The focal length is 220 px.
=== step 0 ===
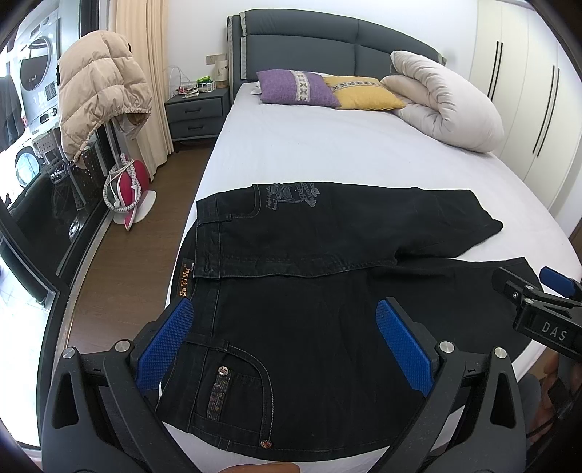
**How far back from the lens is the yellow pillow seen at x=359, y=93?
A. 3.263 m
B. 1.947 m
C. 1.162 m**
C

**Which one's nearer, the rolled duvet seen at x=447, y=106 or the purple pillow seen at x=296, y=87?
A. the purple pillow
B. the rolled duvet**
B

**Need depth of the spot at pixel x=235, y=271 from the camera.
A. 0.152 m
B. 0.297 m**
B

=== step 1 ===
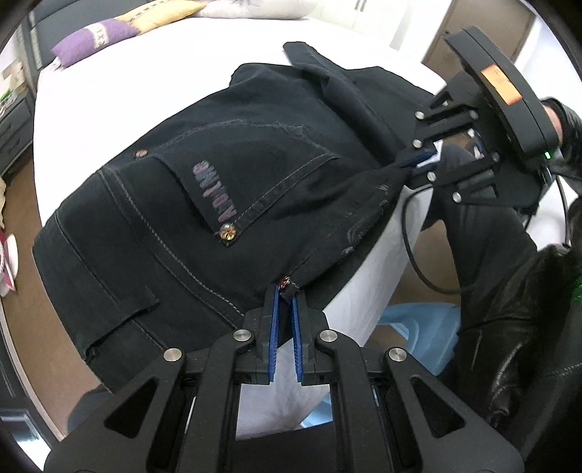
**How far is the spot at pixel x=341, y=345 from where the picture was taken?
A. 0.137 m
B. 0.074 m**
B

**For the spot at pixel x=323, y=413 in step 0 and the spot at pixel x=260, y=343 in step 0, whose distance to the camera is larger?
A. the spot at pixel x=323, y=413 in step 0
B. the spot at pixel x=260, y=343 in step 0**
B

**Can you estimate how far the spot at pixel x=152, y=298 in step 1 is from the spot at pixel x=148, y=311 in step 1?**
0.010 m.

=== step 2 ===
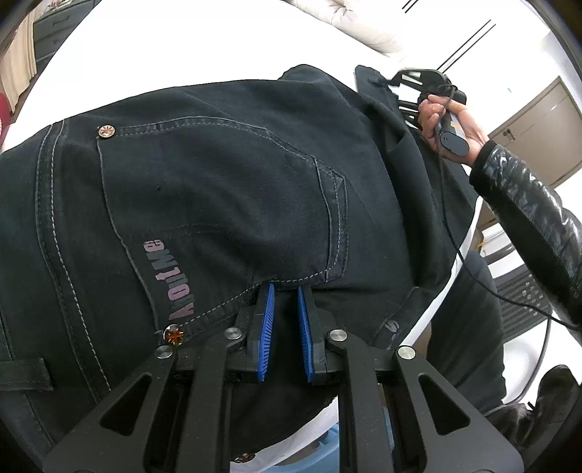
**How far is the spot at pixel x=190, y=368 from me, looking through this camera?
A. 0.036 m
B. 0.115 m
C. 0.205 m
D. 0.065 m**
D

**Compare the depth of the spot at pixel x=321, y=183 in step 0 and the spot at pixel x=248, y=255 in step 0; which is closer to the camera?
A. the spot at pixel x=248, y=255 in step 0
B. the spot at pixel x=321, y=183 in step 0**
A

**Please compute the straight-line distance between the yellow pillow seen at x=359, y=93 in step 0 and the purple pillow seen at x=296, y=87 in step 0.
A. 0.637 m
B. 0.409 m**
B

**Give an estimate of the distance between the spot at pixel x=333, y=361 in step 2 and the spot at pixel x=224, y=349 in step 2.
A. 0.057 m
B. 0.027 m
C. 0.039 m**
C

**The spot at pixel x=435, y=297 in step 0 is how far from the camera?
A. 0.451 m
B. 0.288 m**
B

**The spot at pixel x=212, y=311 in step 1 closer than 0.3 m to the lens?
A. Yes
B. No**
A

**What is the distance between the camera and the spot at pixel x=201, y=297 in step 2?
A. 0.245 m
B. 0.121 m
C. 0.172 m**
B

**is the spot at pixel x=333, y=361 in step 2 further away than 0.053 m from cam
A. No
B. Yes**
B

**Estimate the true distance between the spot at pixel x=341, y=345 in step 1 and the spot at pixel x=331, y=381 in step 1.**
0.014 m.

